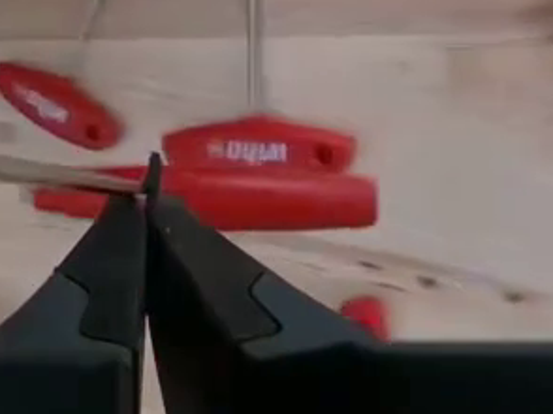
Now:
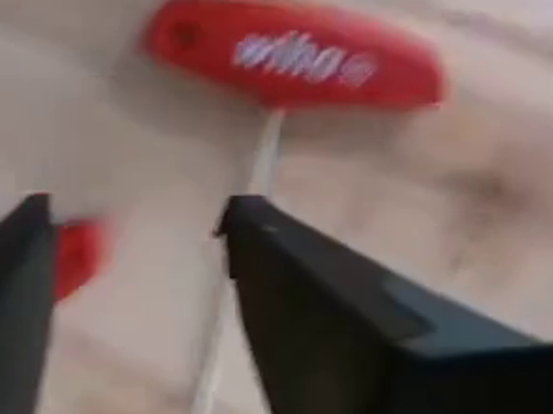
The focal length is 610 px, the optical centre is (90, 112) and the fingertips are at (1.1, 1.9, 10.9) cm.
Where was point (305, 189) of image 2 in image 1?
[408, 64]
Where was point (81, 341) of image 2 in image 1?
[314, 241]
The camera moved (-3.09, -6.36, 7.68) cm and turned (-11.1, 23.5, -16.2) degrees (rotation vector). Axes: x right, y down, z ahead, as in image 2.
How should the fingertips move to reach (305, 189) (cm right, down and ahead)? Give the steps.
Match in image 1: (408, 64)
Lens distortion: small
Corrected for the turn = (408, 64) rotated by (11.1, -23.5, 16.2) degrees = (155, 4)
Disparity in y = 4 − 189 = -185 px
Pixels from centre = 4 − 112 = -108 px
Depth = (focal length × move down − pixels from centre × move ahead) ÷ disparity = (610 × (-6.36) − (-108) × 7.68) ÷ (-185) = (-3879.6 − (-829.44)) ÷ (-185) = -3050.16 ÷ (-185) = 16.5 cm
Right of the camera = (x − centre x) × depth ÷ focal length = (305 − 90) × 16.5 ÷ 610 = 5.8 cm
Down from the camera = (y − centre y) × depth ÷ focal length = (189 − 112) × 16.5 ÷ 610 = 2.1 cm
From the fingertips = (right, down, depth) − fingertips = (5.8, 2.1, 16.5) − (1.1, 1.9, 10.9) = (4.7, 0.2, 5.6) cm
Between the fingers? no
